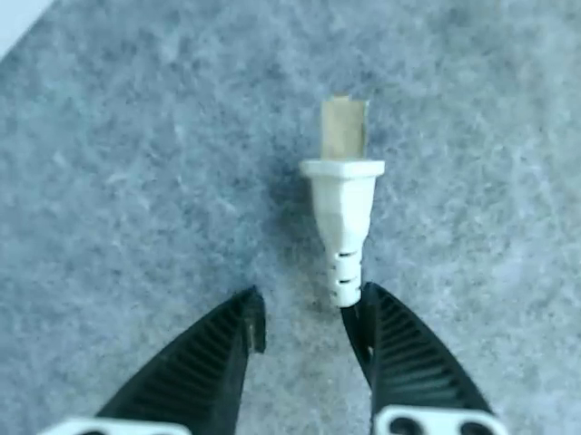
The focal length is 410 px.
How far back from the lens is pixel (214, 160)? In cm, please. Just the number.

11.4

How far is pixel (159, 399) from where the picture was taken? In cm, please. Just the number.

8.2

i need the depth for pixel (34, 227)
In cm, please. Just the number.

10.9

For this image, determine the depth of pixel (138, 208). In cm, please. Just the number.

11.3

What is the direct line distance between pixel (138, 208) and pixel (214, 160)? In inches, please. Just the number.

1.0

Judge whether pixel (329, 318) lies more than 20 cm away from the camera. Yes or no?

no

